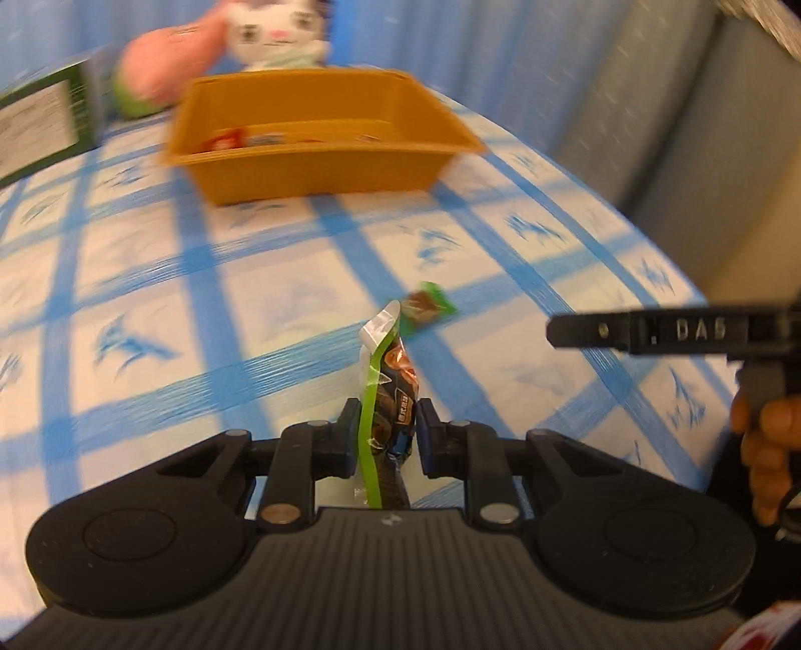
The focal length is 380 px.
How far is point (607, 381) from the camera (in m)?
0.233
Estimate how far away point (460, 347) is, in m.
0.234
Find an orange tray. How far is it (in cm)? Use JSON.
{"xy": [321, 175], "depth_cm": 28.9}
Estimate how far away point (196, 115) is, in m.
0.297
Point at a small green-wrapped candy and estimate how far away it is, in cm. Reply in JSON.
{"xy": [426, 308], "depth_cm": 24.1}
